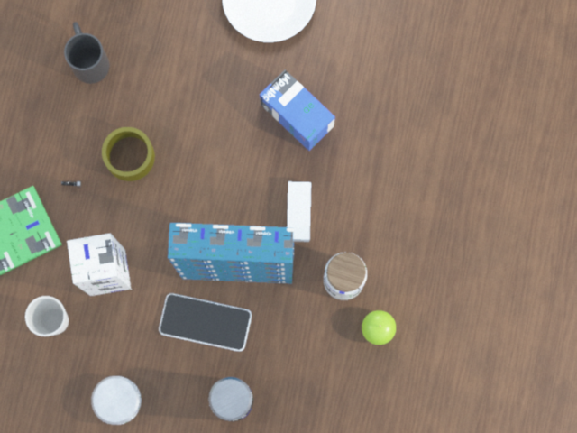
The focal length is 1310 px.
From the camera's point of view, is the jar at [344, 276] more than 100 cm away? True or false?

true

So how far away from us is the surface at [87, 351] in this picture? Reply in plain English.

237 cm.

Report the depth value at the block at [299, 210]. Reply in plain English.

The depth is 239 cm.

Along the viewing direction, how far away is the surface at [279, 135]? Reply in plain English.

Estimated at 244 cm.

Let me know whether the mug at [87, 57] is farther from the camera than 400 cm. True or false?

false

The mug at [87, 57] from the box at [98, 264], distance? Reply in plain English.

Approximately 46 cm.

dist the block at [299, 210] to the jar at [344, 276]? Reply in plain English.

About 18 cm.

